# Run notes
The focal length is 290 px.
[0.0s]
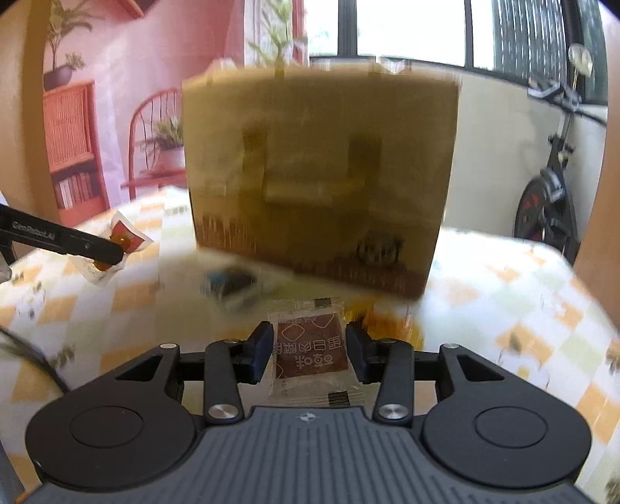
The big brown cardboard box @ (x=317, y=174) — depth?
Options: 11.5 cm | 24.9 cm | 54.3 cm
24.9 cm

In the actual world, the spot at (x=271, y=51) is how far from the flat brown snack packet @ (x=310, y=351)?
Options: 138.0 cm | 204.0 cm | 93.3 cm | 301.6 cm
138.0 cm

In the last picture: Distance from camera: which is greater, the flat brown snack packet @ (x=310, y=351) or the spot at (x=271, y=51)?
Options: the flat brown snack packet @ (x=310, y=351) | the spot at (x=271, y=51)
the spot at (x=271, y=51)

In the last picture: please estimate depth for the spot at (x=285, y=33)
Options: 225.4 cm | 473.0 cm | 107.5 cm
107.5 cm

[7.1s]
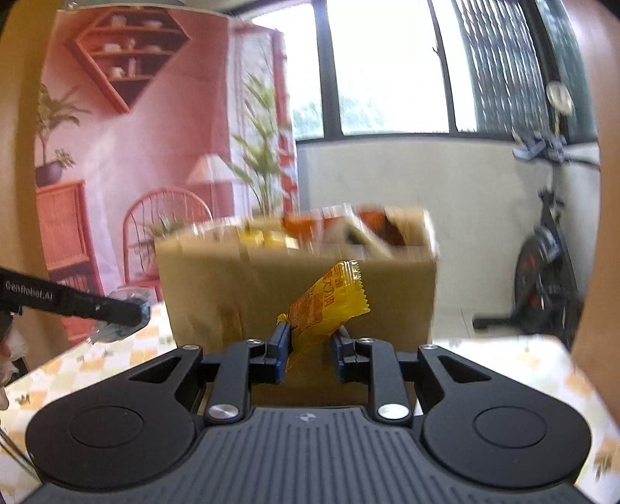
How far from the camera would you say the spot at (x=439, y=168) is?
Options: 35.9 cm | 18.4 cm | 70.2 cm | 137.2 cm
137.2 cm

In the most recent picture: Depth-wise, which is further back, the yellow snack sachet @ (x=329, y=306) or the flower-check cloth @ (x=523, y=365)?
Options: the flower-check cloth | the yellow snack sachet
the flower-check cloth

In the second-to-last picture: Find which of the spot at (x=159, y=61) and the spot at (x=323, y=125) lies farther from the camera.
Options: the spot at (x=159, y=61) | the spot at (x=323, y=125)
the spot at (x=159, y=61)

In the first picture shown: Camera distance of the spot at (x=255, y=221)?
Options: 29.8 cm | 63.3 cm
29.8 cm

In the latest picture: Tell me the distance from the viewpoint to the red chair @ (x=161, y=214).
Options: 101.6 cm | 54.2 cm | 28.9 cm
101.6 cm

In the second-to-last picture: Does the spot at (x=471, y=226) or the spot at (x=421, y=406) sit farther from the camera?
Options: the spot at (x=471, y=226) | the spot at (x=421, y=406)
the spot at (x=471, y=226)

